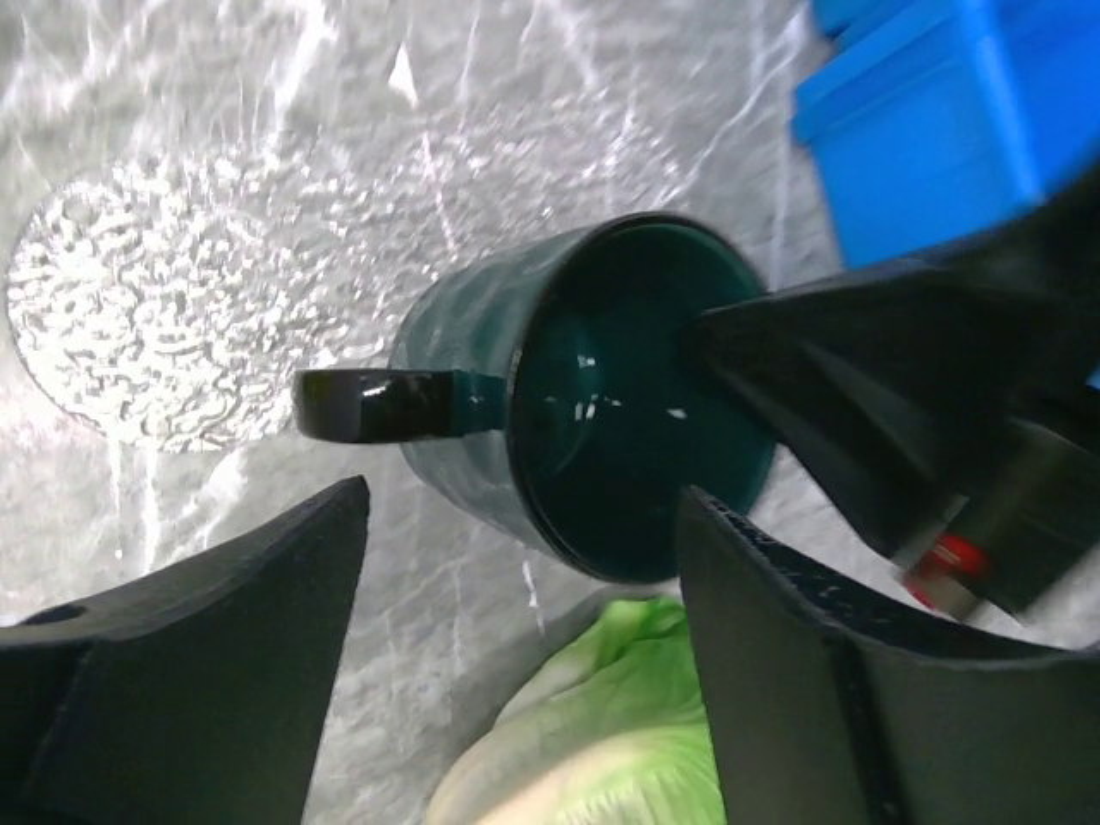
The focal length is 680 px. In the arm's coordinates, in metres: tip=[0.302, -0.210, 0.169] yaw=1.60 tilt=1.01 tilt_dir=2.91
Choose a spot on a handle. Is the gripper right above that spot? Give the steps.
Handle: pixel (387, 399)
Where the gripper would land: (521, 496)
Offset right in the picture ~ -0.030 m
Offset up in the picture ~ 0.020 m
Picture right, in the arm's axes = (cos(yaw), sin(yaw)) = (cos(1.60), sin(1.60)) = (-0.029, 1.000)
Picture up, in the arm's axes = (-sin(yaw), cos(yaw)) = (-1.000, -0.029)
Move = offset right * picture right + offset up * picture up = -0.030 * (-0.029, 1.000) + 0.020 * (-1.000, -0.029) = (-0.019, -0.031) m
New position = tip + move = (0.302, -0.210) + (-0.019, -0.031) = (0.283, -0.241) m
Distance to move = sqrt((-0.019)**2 + (-0.031)**2) = 0.036 m
Lined up (within 0.02 m)? 0.036 >= 0.02, so no
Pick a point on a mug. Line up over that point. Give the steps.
Mug: pixel (635, 413)
Where the gripper would land: (521, 496)
Offset right in the picture ~ 0.054 m
Offset up in the picture ~ 0.024 m
Picture right, in the arm's axes = (cos(yaw), sin(yaw)) = (cos(1.60), sin(1.60)) = (-0.029, 1.000)
Picture up, in the arm's axes = (-sin(yaw), cos(yaw)) = (-1.000, -0.029)
Move = offset right * picture right + offset up * picture up = 0.054 * (-0.029, 1.000) + 0.024 * (-1.000, -0.029) = (-0.026, 0.053) m
New position = tip + move = (0.302, -0.210) + (-0.026, 0.053) = (0.276, -0.157) m
Distance to move = sqrt((-0.026)**2 + 0.053**2) = 0.059 m
Lined up before moving (within 0.02 m)? 0.059 >= 0.02, so no
